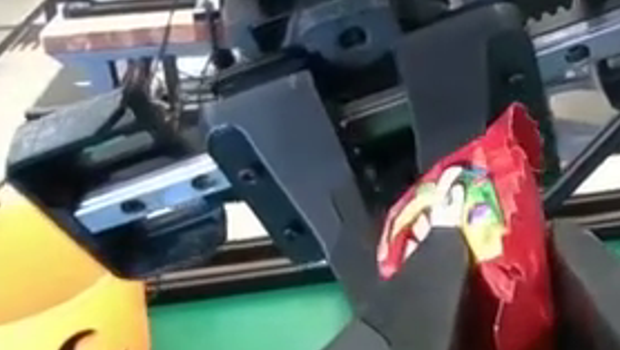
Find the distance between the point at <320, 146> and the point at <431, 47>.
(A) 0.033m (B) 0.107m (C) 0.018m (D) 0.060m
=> (A)
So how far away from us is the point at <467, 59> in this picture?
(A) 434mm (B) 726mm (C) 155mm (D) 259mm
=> (C)
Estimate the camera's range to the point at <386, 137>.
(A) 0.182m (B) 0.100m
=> (A)
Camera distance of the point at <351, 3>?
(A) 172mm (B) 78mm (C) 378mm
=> (A)
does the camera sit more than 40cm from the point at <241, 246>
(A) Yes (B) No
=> (A)
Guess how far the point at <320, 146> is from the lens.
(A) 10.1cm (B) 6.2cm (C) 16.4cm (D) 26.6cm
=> (C)
